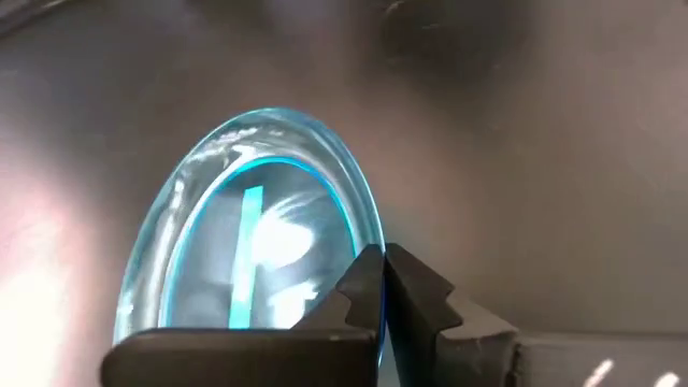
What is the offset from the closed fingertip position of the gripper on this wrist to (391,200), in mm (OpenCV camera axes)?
(13, -17, 71)

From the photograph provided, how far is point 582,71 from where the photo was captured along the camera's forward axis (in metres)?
0.171

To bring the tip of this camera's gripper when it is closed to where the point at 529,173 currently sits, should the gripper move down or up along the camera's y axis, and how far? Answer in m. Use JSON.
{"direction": "up", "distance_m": 0.030}

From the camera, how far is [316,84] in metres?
0.222

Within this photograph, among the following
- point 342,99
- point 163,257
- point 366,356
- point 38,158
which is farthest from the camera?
point 38,158

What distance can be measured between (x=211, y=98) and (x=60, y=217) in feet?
0.476

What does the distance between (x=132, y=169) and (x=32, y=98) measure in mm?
175

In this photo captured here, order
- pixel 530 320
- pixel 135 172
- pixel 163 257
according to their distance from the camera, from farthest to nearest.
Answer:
pixel 135 172, pixel 163 257, pixel 530 320

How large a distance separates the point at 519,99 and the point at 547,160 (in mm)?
36

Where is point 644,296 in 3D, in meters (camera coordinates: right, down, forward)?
(0.116, 0.039, 0.135)

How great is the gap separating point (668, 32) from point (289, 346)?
22.6cm

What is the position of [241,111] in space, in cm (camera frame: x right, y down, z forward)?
(-7.1, -5.8, 23.4)

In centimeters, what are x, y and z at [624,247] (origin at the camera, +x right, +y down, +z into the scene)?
(11.4, 2.1, 14.2)

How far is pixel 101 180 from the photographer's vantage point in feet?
0.841

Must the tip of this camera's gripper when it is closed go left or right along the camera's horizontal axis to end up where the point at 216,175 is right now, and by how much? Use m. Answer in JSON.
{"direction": "left", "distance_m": 0.073}

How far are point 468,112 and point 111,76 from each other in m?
0.295

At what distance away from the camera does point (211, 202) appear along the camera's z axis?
168 mm

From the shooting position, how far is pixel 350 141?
0.200 metres

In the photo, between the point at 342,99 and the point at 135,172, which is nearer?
the point at 342,99

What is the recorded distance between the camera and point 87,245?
0.782ft

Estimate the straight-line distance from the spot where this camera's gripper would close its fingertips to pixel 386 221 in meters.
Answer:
0.069

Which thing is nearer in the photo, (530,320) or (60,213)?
(530,320)

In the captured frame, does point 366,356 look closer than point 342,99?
Yes

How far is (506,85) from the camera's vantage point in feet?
0.595

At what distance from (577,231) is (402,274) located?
0.110 metres

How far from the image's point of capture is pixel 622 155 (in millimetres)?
153

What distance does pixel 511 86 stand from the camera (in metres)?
0.180
